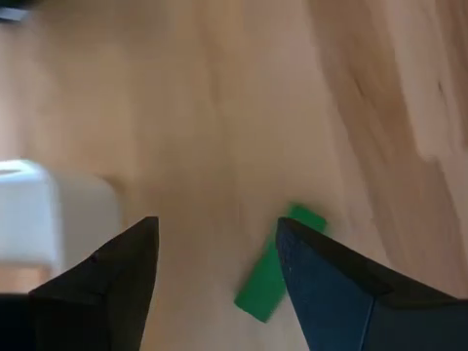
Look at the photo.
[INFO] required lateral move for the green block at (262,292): right
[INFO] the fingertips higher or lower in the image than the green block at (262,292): higher
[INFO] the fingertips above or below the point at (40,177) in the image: below
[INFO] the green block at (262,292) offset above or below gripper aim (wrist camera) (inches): 3.0 down
